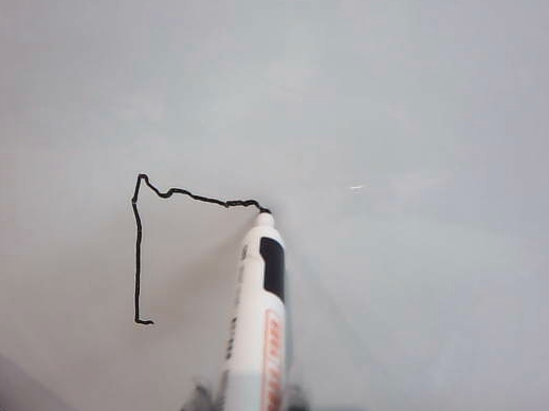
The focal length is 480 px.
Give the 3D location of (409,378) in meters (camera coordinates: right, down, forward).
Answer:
(0.049, 0.063, 0.174)

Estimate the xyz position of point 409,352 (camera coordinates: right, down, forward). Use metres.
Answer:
(0.049, 0.053, 0.172)

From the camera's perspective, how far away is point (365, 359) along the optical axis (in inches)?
7.17

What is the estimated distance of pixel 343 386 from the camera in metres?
0.191

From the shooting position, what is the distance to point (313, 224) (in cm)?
18.5

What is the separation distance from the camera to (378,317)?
0.176m

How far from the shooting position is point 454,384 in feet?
0.547

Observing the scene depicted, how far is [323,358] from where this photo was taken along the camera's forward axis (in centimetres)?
19.2

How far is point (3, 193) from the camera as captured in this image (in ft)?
0.933

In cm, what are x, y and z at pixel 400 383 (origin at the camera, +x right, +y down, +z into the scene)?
(4.7, 6.6, 17.6)

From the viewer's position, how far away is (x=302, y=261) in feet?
0.620

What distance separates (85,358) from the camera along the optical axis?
0.288 m
